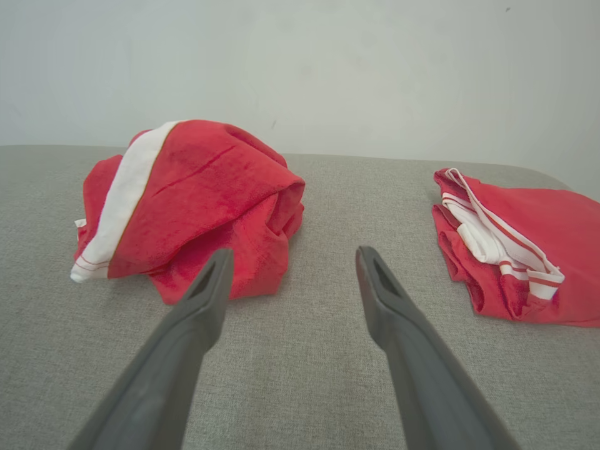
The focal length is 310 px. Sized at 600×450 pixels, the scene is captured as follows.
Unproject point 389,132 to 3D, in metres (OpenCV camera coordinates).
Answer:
(0.173, -0.179, 0.601)

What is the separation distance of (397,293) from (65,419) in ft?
0.705

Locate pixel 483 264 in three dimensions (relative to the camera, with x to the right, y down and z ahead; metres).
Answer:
(0.155, 0.033, 0.251)

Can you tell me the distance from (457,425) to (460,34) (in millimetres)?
617

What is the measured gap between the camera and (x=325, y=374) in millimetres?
190

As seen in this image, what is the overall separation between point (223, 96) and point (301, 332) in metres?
0.527

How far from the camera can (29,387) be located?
0.187 meters

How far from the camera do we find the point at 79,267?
197mm

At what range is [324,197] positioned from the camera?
0.350 metres

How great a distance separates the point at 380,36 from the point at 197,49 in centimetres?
31.9

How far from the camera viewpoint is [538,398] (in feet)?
0.576

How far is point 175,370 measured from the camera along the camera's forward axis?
0.065 meters

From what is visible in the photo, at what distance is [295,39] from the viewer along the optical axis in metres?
0.540

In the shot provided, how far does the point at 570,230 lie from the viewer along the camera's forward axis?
260 millimetres

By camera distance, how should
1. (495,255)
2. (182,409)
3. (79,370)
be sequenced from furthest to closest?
(495,255) → (79,370) → (182,409)

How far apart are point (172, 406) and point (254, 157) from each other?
16.7 centimetres

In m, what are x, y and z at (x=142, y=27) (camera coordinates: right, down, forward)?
(-0.276, -0.347, 0.556)

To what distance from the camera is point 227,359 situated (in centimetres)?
19.9

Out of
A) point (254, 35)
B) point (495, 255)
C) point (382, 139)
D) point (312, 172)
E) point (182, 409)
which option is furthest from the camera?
point (382, 139)

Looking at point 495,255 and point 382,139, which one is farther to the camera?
point 382,139

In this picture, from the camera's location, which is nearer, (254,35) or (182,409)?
(182,409)

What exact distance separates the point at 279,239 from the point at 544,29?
58.8cm

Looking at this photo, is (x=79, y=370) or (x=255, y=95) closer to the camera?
(x=79, y=370)
